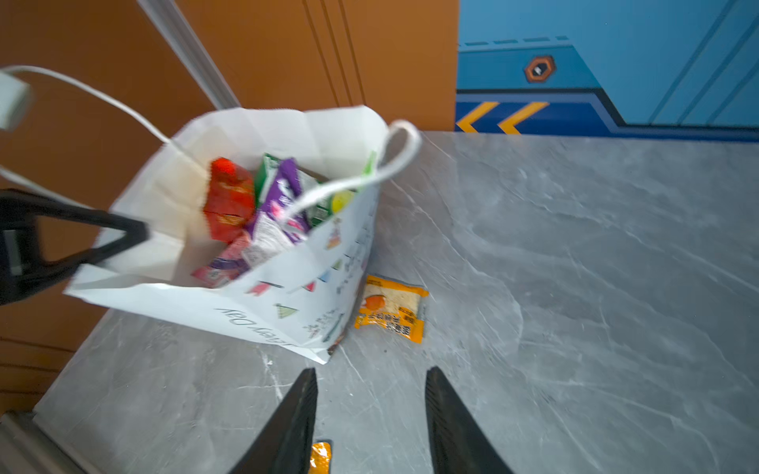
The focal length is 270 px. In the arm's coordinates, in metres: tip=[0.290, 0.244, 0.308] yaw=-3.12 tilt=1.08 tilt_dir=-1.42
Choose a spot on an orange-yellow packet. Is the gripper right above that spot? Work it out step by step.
Orange-yellow packet: at (391, 303)
Spot straight below the gripper: (424, 410)
Gap right in the image ≈ -0.031 m
Gap up in the image ≈ 0.125 m
Image right, in the arm's axes = (cos(yaw), sin(yaw)) = (cos(-3.12), sin(-3.12)) = (-1.000, -0.022)
Image up, in the arm's axes = (-sin(yaw), cos(yaw)) = (0.022, -1.000)
Move = gap right × image right + gap up × image up = -0.031 × (-1.000, -0.022) + 0.125 × (0.022, -1.000) = (0.034, -0.124) m
New position = tip + move = (0.290, 0.244) + (0.034, -0.124) = (0.324, 0.120) m
Length of the move = √(0.034² + (-0.124)²) = 0.129 m
Lined up (within 0.02 m)? 0.129 ≥ 0.02, so no
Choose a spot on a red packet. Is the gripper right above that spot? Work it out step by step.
Red packet: at (230, 201)
Spot straight below the gripper: (424, 410)
Gap right in the image ≈ -0.150 m
Gap up in the image ≈ 0.155 m
Image right, in the arm's axes = (cos(yaw), sin(yaw)) = (cos(-3.12), sin(-3.12)) = (-1.000, -0.022)
Image up, in the arm's axes = (-sin(yaw), cos(yaw)) = (0.022, -1.000)
Move = gap right × image right + gap up × image up = -0.150 × (-1.000, -0.022) + 0.155 × (0.022, -1.000) = (0.153, -0.152) m
New position = tip + move = (0.290, 0.244) + (0.153, -0.152) = (0.443, 0.092) m
Length of the move = √(0.153² + (-0.152)²) = 0.216 m
Lined up (within 0.02 m)? 0.216 ≥ 0.02, so no
